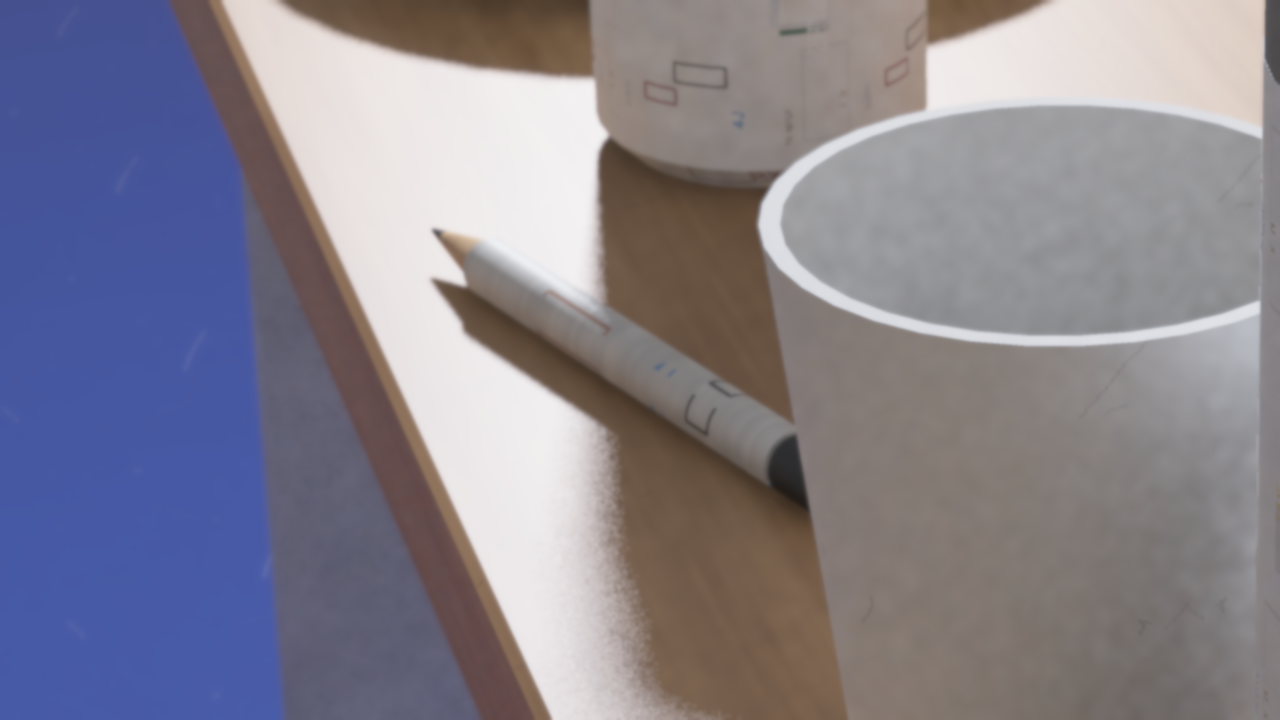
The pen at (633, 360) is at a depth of 92.2 cm.
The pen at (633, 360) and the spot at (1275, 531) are 24.9 cm apart.
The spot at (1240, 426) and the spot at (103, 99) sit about 274.6 cm from each other.
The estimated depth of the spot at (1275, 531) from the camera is 68.9 cm.
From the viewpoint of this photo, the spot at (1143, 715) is 76.0 cm away.
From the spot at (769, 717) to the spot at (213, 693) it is 192.7 cm.
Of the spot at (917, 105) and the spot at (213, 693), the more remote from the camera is the spot at (213, 693).
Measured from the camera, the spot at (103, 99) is 344.6 cm away.
